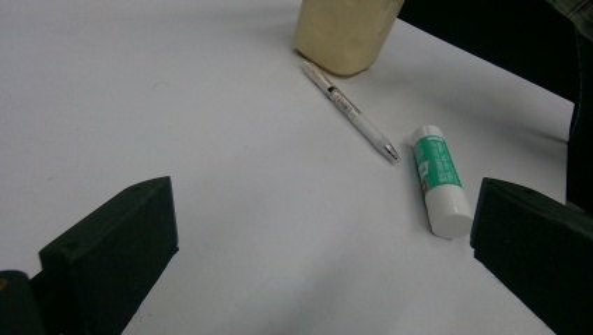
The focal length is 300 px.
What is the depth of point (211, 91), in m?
0.25
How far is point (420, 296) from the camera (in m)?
0.17
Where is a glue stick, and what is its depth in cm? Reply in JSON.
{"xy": [449, 211], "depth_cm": 18.7}
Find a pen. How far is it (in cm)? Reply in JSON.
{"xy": [347, 108], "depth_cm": 26.9}
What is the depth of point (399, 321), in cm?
15.4
